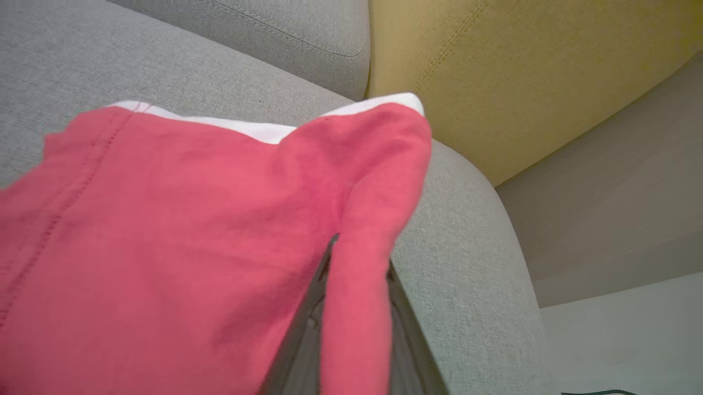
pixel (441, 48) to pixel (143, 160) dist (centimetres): 34.0
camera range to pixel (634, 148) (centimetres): 37.5
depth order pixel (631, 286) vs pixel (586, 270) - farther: pixel (631, 286)
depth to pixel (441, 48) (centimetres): 32.7
